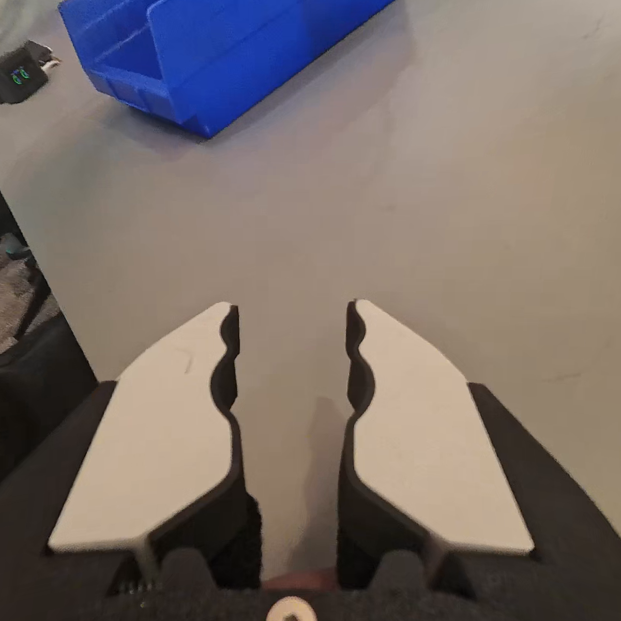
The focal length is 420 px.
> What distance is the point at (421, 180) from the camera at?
Looks like 26.5 centimetres.
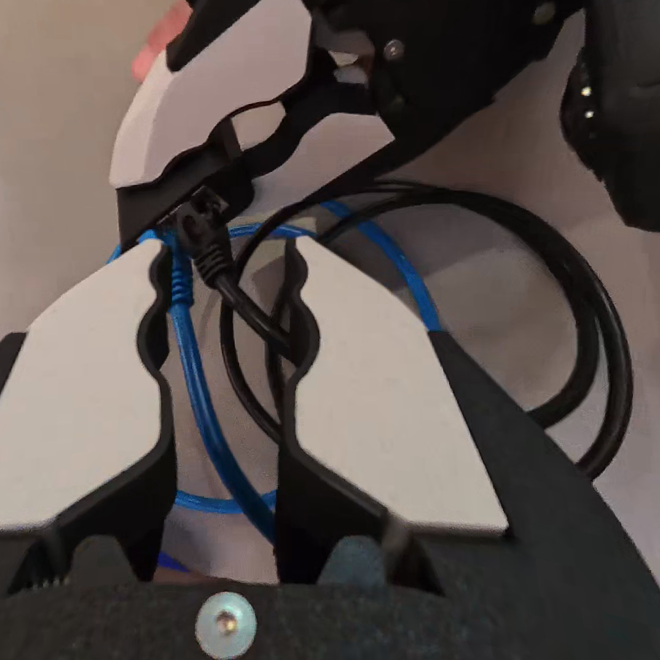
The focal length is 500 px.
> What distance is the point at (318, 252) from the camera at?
Looks like 11.8 centimetres.
